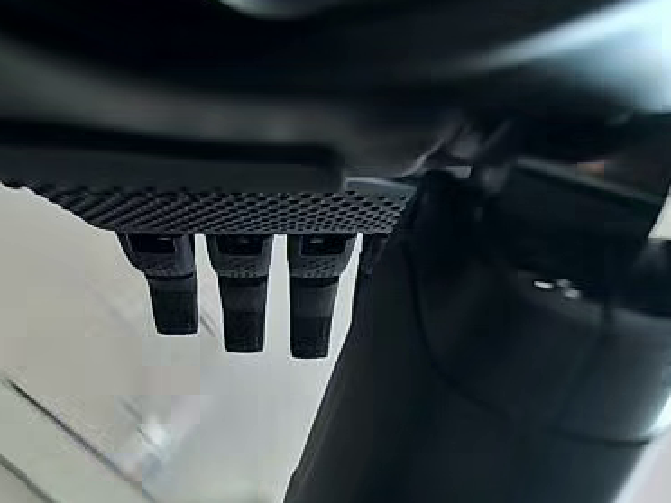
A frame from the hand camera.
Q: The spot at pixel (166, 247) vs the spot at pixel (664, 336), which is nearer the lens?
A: the spot at pixel (664, 336)
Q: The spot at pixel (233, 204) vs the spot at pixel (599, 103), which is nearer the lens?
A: the spot at pixel (599, 103)
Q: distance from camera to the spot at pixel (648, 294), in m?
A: 0.056 metres
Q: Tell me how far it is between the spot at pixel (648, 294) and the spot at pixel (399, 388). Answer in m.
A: 0.027 metres
